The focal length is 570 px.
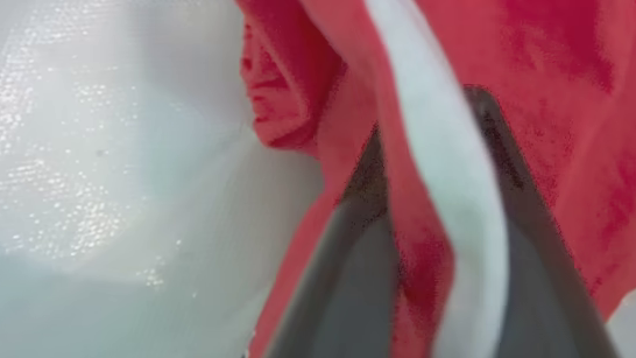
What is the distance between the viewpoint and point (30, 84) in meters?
0.144

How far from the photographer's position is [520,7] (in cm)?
11.1

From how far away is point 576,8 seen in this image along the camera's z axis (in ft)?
0.361

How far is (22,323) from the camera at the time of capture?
0.156 metres

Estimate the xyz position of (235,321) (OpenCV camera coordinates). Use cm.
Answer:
(-2.0, 3.5, 15.8)

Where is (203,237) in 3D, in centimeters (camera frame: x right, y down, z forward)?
(-2.8, 1.4, 15.9)

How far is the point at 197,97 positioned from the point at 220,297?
2.04 inches

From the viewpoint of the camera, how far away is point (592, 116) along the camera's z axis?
113 millimetres

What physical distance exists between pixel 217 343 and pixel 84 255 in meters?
0.039

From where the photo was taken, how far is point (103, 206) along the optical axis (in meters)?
0.156

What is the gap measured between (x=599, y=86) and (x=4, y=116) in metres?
0.136

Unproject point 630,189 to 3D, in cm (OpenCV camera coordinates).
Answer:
(7.2, 0.3, 12.3)

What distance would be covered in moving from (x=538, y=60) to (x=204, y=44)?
0.086 meters

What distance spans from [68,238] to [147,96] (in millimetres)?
39

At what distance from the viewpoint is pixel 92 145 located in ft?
0.501

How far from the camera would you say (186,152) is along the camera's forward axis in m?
0.157

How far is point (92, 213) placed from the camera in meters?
0.156

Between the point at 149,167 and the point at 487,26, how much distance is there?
9.3cm
